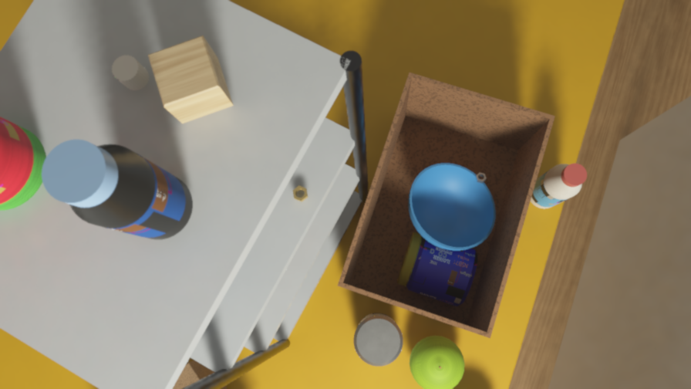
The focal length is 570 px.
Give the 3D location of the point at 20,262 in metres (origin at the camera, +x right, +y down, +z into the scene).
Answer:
(-0.208, 0.044, 0.366)

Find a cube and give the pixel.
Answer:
(190, 79)

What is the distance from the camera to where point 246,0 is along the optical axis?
98.6cm

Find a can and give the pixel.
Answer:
(378, 339)

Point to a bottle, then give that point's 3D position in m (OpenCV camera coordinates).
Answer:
(558,184), at (0.293, -0.013, 0.785)

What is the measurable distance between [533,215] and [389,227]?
226 millimetres

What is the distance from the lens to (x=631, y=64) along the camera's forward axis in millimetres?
1678

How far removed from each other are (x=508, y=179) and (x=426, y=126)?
15.6 centimetres

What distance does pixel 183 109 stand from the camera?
0.356 meters

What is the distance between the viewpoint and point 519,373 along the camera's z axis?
1544 millimetres

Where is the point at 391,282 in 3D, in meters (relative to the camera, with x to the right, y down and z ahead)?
(0.071, 0.136, 0.888)

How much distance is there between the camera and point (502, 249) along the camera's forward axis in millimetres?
780

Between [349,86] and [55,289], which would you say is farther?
[349,86]

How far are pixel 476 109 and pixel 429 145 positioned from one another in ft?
0.445

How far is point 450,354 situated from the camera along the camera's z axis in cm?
80.3

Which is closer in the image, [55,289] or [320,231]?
[55,289]

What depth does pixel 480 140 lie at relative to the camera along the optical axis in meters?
0.920

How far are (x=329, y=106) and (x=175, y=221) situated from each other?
126 millimetres

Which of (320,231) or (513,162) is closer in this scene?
(320,231)

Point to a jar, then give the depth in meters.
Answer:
(437,271), 0.801 meters

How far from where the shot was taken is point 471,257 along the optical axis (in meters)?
0.811
